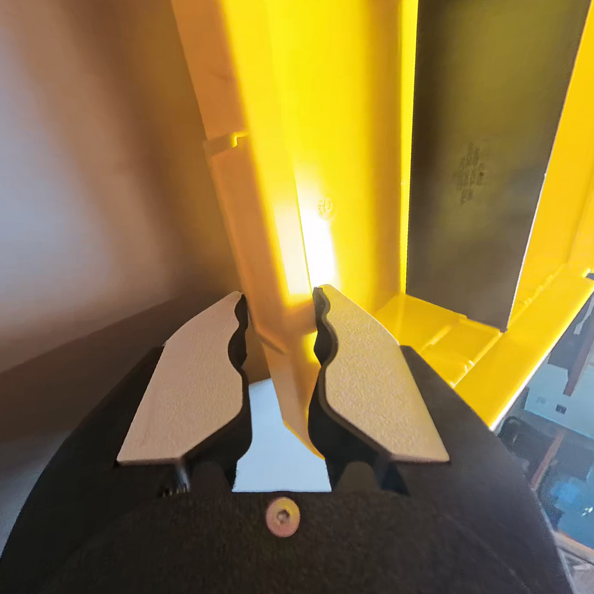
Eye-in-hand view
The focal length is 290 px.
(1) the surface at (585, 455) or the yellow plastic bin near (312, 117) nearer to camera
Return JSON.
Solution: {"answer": "yellow plastic bin near (312, 117)"}
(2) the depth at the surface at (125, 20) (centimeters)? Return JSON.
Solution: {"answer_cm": 9.8}
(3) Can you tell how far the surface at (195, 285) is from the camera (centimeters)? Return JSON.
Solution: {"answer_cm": 13.6}
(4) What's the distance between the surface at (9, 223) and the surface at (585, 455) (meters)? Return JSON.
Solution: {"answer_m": 3.964}
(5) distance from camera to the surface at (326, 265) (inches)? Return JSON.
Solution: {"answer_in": 7.1}
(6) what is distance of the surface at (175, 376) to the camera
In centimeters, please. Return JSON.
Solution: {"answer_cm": 8.0}
